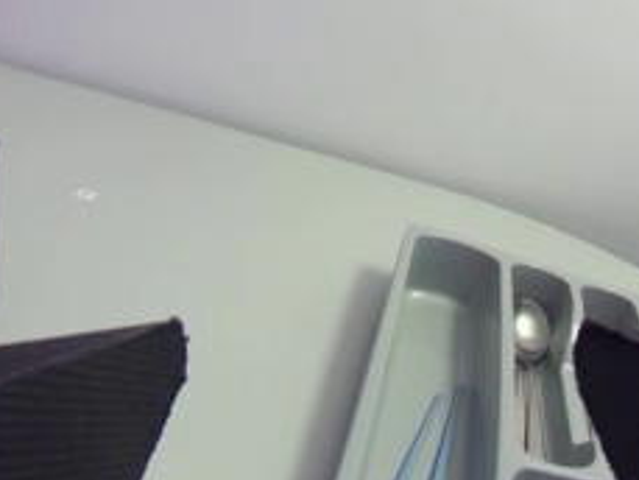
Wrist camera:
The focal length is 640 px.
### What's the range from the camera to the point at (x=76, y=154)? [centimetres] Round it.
62cm

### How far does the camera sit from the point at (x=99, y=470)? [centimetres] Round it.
7cm

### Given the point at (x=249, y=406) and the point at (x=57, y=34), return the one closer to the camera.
The point at (x=249, y=406)

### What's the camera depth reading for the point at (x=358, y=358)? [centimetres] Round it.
46cm

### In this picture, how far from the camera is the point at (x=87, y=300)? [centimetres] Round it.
43cm

